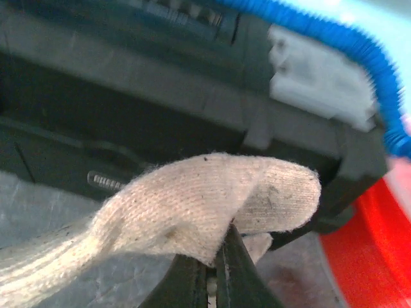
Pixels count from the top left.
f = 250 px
Input: In this picture, how far from the camera is the beige knit glove at (205, 205)?
Output: 8.0 centimetres
Input: How far is it from the spot at pixel (95, 196) over to the beige knit glove at (205, 205)?
Output: 20.4 centimetres
Input: Estimate how far from the lens the spot at pixel (203, 167) is.
Output: 8.8 centimetres
Input: How far does the spot at pixel (223, 144) sit from the spot at pixel (327, 267)?
Output: 24.2 centimetres
Input: Is the spot at pixel (182, 51) nearer the camera than the spot at pixel (352, 49) is? Yes or no?
Output: yes
Input: Report the point-to-point distance between the spot at pixel (182, 51) and the spot at pixel (352, 49).
Output: 18.3 centimetres
Input: Tell me the distance from the camera to the spot at pixel (95, 196).
Output: 25.0 centimetres
Input: The spot at pixel (252, 98) vs the spot at pixel (327, 267), which is nearer the lens?
Output: the spot at pixel (252, 98)
